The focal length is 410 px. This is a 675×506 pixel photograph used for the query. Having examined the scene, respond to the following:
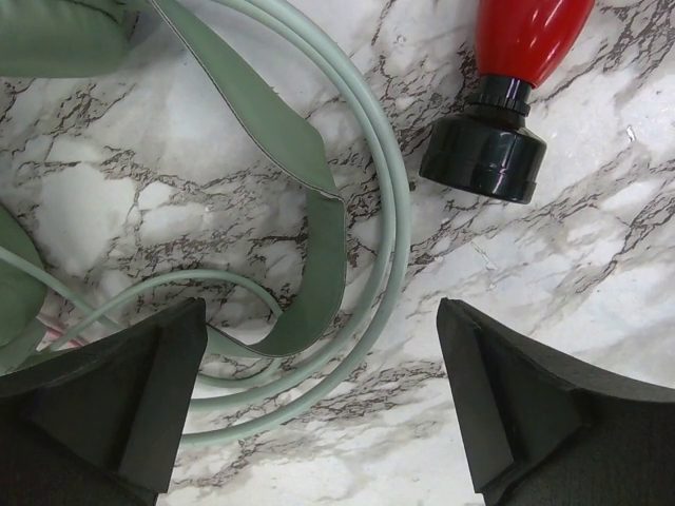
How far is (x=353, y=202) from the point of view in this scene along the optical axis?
17.9 centimetres

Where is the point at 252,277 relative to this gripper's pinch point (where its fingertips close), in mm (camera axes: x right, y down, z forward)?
(-35, -10, 44)

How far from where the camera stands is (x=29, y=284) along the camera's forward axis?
0.17 meters

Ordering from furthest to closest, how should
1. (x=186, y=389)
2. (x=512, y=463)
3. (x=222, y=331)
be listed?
1. (x=222, y=331)
2. (x=186, y=389)
3. (x=512, y=463)

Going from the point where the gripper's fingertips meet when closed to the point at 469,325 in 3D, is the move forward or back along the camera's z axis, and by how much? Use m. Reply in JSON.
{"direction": "back", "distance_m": 0.033}

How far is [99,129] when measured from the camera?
0.576 feet

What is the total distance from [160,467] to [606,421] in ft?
0.35

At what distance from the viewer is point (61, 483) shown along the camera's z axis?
7.3cm

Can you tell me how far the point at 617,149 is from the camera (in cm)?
16.6

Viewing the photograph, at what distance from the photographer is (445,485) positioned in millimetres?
226

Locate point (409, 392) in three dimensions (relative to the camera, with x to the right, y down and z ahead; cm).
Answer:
(3.5, 6.8, 20.8)

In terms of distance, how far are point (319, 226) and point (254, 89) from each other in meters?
0.05

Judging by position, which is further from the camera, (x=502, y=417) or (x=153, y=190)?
(x=153, y=190)

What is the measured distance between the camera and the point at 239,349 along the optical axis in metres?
0.20

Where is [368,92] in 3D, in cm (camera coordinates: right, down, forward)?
(0.9, -5.6, 14.0)

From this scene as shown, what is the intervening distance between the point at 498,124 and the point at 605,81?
0.206 ft

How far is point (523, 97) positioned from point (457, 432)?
164mm

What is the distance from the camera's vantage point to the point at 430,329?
196 millimetres

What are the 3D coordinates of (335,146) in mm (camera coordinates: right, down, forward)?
(-2, -47, 172)

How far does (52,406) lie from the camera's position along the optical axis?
0.228ft

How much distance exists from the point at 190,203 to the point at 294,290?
2.40 inches

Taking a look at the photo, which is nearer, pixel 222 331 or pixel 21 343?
pixel 21 343

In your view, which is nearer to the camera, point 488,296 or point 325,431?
point 488,296

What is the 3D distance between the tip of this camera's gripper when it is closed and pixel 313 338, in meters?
0.01

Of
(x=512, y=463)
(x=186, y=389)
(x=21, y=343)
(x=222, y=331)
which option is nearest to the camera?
(x=512, y=463)

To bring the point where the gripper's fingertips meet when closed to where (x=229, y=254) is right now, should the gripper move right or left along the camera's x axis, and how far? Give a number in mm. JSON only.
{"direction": "left", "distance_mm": 45}

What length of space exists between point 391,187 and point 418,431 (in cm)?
13.1
